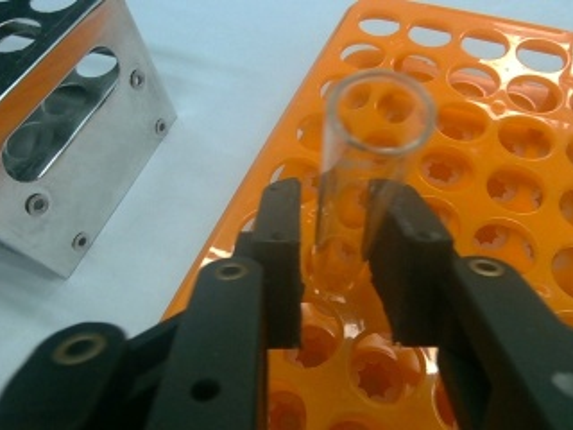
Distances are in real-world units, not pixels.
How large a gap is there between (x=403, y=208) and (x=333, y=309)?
0.04 meters

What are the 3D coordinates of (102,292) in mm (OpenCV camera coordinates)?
(-79, 34, 171)

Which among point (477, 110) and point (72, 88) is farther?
point (72, 88)

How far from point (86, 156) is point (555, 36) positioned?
0.20 meters

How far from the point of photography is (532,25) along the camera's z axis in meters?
0.16

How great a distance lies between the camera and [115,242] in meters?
0.18

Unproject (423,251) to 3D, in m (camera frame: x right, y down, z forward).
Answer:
(0.026, 0.007, 0.072)

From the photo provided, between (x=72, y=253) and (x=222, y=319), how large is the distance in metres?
0.14

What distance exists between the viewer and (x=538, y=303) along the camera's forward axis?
0.196 feet

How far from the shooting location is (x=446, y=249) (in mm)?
72

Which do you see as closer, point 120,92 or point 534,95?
point 534,95

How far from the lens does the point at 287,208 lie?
0.09 metres

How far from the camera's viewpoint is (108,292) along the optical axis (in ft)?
0.56

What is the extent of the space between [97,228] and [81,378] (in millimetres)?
144

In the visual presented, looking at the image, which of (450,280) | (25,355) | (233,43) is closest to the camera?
(450,280)

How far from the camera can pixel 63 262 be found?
6.73 inches

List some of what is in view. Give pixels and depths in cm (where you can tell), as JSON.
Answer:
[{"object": "clear glass test tube", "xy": [371, 142]}, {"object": "orange rack", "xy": [554, 162], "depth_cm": 12.4}]

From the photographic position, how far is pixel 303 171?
135mm
